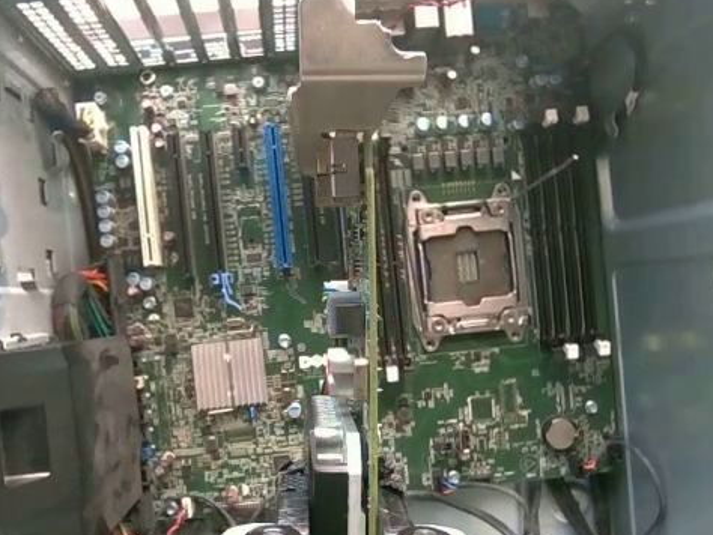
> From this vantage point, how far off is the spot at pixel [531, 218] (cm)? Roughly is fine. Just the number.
39
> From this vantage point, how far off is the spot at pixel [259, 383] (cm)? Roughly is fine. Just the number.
36
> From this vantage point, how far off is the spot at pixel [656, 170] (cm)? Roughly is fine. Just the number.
34
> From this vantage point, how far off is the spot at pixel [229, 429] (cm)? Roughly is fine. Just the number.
37
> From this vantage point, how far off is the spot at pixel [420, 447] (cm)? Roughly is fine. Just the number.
38
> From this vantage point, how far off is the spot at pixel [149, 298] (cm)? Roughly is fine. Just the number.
36
